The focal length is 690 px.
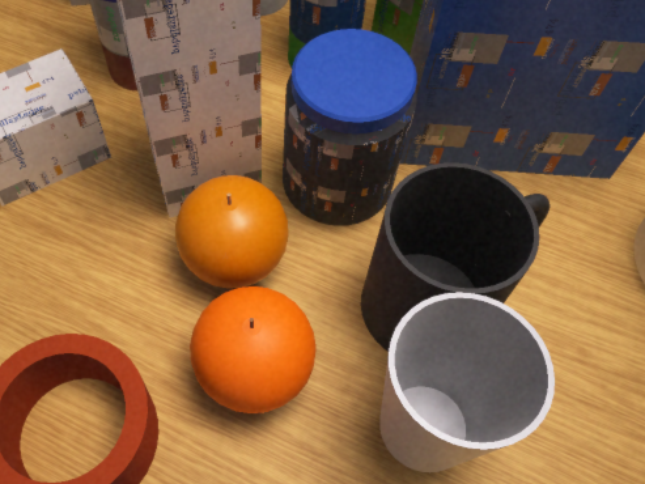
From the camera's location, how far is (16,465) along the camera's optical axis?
0.395m

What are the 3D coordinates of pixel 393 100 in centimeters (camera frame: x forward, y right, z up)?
(42.4, 4.2, 8.6)

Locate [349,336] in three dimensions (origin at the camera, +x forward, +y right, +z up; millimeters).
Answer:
(477, 18, -65)

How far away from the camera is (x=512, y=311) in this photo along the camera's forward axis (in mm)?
367

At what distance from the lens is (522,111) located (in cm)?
49.5

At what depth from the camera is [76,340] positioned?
16.13 inches

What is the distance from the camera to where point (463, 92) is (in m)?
0.480

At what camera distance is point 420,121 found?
19.95 inches

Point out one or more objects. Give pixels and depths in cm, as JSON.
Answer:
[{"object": "mug", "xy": [449, 242], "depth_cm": 48.7}, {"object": "box", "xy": [191, 43], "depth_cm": 37.5}]

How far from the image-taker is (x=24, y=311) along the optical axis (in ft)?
1.531

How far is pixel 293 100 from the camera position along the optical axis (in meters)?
0.441
